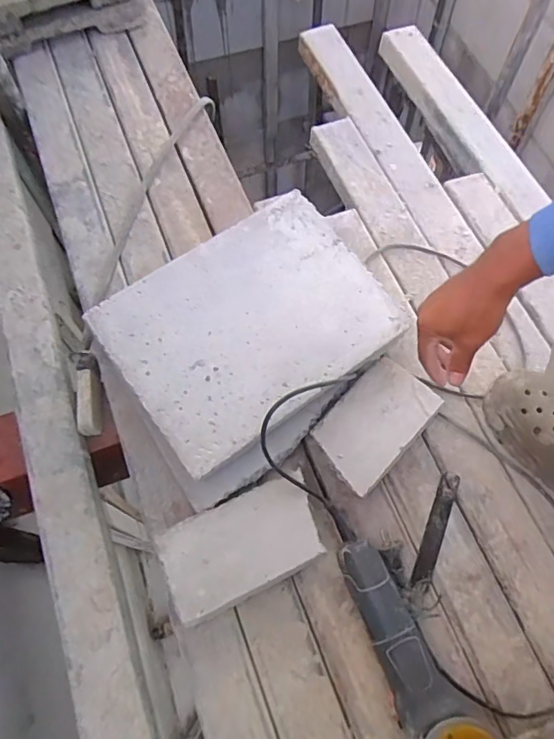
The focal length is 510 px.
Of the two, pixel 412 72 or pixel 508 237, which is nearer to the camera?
pixel 508 237

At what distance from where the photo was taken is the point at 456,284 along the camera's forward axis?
0.523 m

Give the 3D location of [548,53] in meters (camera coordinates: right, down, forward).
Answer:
(1.097, -1.279, 2.061)

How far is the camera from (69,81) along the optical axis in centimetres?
102.2

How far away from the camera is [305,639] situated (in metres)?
0.614

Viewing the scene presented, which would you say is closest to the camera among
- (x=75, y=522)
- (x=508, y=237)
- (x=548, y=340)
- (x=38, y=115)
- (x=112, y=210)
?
(x=508, y=237)

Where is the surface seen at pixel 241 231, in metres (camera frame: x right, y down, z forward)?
(-0.050, -0.194, 0.717)

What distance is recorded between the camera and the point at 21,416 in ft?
2.393

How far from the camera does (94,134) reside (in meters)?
0.963

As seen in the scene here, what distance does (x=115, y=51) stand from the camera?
3.472ft

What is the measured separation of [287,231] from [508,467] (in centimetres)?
44.9

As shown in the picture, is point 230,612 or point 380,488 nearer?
point 230,612

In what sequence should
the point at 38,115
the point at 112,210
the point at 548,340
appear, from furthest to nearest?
the point at 38,115 → the point at 112,210 → the point at 548,340

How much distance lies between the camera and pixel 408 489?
2.255ft

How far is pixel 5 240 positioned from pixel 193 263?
385mm

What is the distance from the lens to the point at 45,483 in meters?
0.688

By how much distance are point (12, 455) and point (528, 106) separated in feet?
7.972

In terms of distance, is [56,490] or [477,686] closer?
[477,686]

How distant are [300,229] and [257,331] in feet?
0.561

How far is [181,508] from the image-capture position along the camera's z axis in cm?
66.7

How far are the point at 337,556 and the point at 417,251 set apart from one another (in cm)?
49.5

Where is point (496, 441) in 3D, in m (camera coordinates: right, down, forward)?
(0.304, 0.100, 0.707)

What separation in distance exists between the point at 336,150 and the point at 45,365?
0.627 metres
